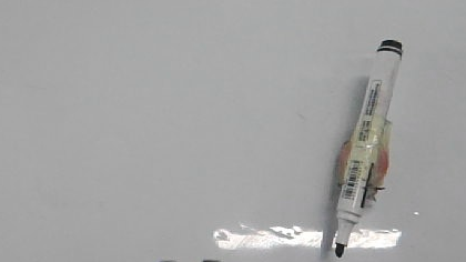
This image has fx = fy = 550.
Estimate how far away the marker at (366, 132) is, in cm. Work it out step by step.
Actual span ≈ 11.4 cm
Edge pixels: (355, 224), (377, 49)
Span in pixels = √((377 - 355)² + (224 - 49)²) = 176 px
Distance from the camera = focal length × actual span / span in pixels = 550 × 11.4 / 176 = 35.6 cm
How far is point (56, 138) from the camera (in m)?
0.353
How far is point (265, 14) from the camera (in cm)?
37.6
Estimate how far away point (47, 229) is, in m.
0.337
